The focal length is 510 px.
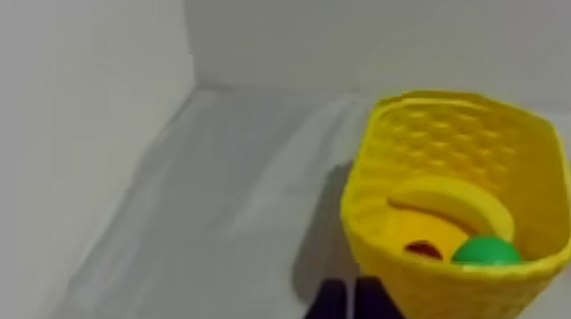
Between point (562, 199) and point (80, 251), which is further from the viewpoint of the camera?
point (80, 251)

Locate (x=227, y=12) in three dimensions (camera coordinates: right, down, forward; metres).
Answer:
(-0.085, -0.209, 0.695)

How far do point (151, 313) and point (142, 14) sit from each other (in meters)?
0.360

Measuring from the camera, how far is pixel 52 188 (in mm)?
467

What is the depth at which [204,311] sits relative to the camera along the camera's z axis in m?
0.446

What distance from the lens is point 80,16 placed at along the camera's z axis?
1.588 feet

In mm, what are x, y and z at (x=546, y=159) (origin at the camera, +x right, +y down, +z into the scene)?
(242, -2, 424)

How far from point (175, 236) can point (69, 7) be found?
0.873 feet

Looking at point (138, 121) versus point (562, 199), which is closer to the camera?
point (562, 199)

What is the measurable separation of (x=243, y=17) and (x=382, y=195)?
0.348 metres

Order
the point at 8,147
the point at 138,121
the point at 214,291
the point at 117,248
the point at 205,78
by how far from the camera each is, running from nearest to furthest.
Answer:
the point at 8,147, the point at 214,291, the point at 117,248, the point at 138,121, the point at 205,78

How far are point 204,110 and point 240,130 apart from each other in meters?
0.089

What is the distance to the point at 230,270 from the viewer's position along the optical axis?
1.583 ft

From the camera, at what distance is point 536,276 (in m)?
0.315

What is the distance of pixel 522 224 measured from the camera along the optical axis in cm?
43.9

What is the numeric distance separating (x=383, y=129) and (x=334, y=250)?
12.9 centimetres

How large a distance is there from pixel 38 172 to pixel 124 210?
0.465 ft

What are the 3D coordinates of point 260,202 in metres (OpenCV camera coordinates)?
(-0.028, 0.047, 0.551)

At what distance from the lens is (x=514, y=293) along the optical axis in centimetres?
32.8

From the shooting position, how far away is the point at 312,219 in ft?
1.710

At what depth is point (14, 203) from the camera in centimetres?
41.4

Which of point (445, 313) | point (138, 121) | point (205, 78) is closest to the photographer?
point (445, 313)
